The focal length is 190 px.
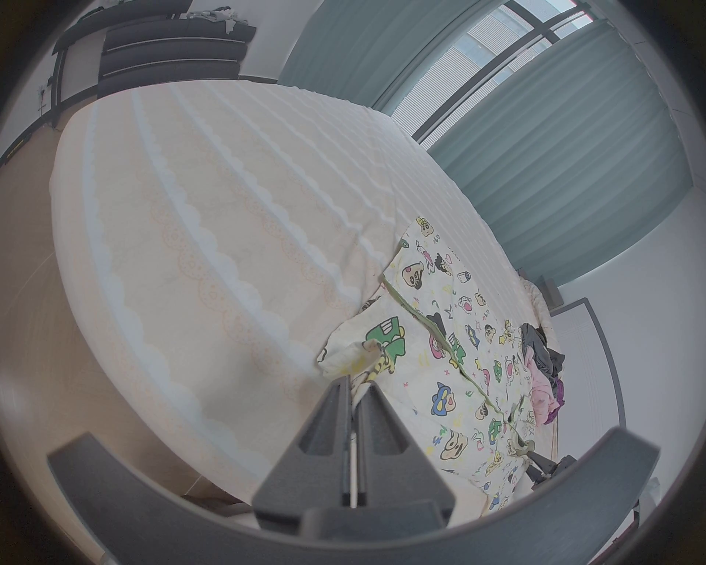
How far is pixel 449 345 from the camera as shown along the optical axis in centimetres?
23.4

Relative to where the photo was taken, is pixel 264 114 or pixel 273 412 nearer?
pixel 273 412

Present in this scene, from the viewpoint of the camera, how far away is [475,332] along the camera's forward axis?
327 millimetres

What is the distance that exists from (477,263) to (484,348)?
1.021 feet

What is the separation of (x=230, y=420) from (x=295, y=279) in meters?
0.117

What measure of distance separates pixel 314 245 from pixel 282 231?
0.036m

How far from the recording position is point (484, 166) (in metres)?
1.118

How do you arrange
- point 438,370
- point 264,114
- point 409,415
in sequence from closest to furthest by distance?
point 409,415 < point 438,370 < point 264,114

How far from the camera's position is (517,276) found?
107.5 centimetres

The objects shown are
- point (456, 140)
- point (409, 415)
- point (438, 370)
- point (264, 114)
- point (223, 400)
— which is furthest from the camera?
point (456, 140)

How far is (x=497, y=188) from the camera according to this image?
115.5 cm

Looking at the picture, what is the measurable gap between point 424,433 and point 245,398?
0.156 meters

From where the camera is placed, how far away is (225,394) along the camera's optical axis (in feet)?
0.318

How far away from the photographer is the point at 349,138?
0.393 m

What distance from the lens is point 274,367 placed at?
4.80 inches

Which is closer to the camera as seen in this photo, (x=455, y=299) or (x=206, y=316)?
(x=206, y=316)

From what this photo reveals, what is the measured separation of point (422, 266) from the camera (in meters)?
0.297

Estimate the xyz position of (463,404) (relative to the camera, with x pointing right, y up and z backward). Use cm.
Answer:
(15.1, -16.5, -20.9)

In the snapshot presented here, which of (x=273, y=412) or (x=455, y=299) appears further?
(x=455, y=299)

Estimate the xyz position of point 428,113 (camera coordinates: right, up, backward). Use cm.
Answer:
(60.2, 133.6, -113.9)

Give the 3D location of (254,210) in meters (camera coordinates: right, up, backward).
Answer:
(-0.095, 0.071, -0.167)

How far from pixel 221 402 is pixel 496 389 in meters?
0.434

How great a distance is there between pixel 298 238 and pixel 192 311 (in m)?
0.115
